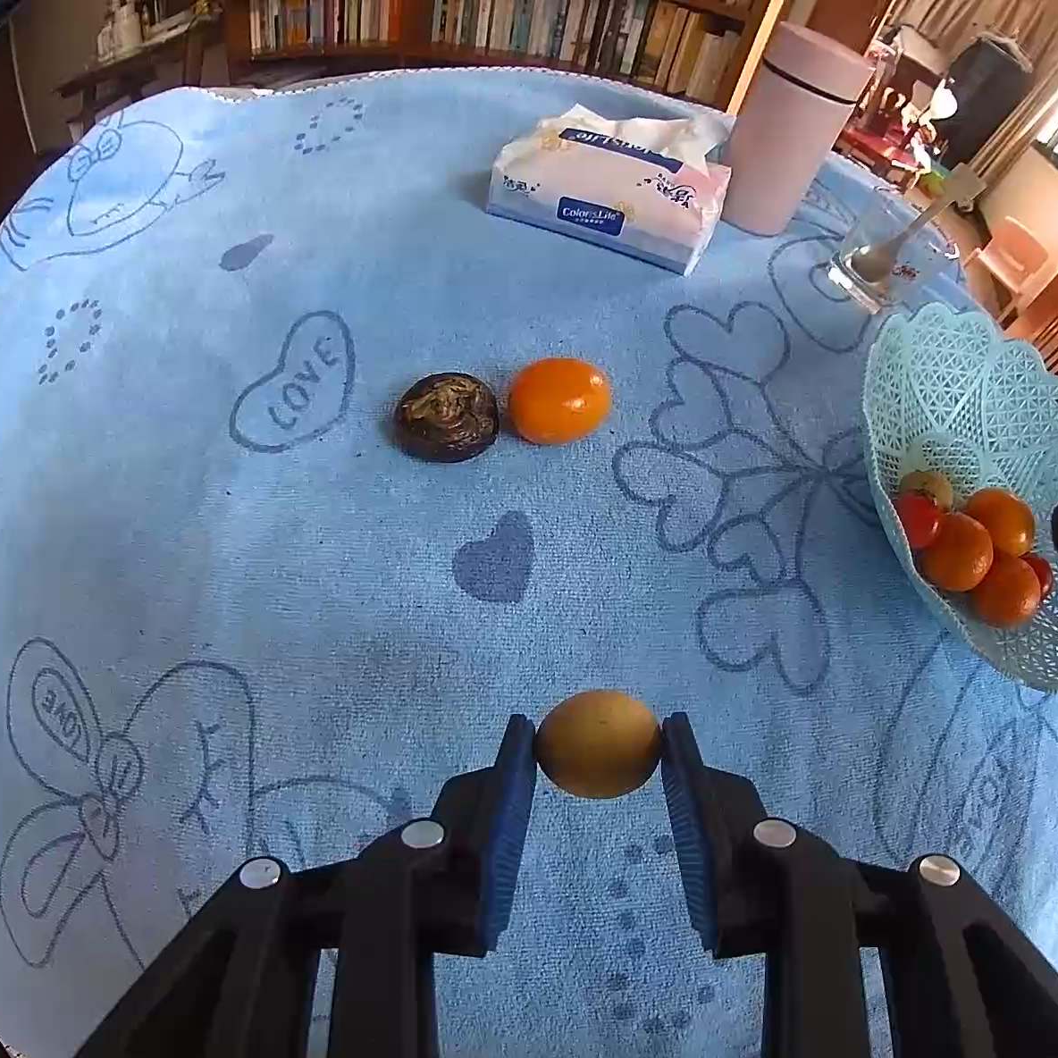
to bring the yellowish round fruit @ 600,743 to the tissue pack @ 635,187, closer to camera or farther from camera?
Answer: farther
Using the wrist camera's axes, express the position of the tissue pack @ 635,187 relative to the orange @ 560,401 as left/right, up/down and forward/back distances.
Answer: 34 mm to the right, 141 mm up and 32 mm forward
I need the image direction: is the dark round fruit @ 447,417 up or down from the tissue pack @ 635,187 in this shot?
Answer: down
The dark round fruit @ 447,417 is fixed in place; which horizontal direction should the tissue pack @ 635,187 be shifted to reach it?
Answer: left
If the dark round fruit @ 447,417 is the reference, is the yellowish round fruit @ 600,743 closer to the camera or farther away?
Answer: closer
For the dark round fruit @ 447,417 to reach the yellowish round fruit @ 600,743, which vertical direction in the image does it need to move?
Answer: down
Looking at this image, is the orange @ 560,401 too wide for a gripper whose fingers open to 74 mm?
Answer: nope
